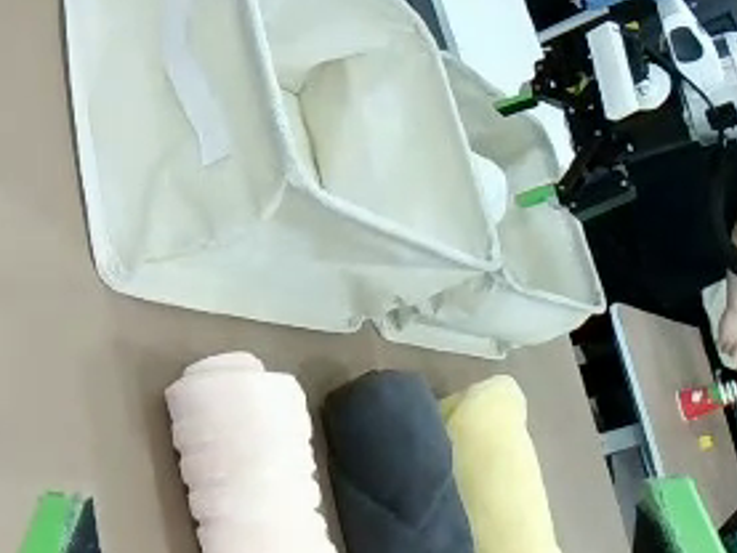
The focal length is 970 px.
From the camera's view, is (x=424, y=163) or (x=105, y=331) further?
(x=424, y=163)

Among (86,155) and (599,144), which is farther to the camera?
(599,144)

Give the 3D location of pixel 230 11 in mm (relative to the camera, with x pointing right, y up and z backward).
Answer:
(-73, 139, -491)

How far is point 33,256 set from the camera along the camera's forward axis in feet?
1.524

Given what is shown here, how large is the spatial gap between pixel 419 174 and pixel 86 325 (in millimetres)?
318

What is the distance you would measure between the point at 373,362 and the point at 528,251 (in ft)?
0.998

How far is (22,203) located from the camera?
472 mm

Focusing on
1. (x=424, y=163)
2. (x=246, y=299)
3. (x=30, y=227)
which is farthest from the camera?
(x=424, y=163)

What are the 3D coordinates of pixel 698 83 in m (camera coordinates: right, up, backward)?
(0.269, 0.155, -0.743)

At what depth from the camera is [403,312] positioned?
768mm

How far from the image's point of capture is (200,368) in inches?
19.55

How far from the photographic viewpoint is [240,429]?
478 millimetres

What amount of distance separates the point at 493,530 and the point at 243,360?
0.332 m

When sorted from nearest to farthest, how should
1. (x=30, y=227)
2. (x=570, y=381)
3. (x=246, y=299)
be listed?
1. (x=30, y=227)
2. (x=246, y=299)
3. (x=570, y=381)

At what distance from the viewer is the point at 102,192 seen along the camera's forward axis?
1.693 ft

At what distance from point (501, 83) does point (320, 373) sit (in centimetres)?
87.1

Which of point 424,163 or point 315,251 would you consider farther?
point 424,163

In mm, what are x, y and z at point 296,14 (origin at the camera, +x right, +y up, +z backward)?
(-51, 185, -665)

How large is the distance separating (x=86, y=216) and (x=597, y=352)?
6.844 ft

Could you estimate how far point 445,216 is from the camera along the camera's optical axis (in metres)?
0.708

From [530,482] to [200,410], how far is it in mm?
359

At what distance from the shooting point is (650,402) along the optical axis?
2.139 meters

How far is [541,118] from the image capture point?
1.011 meters
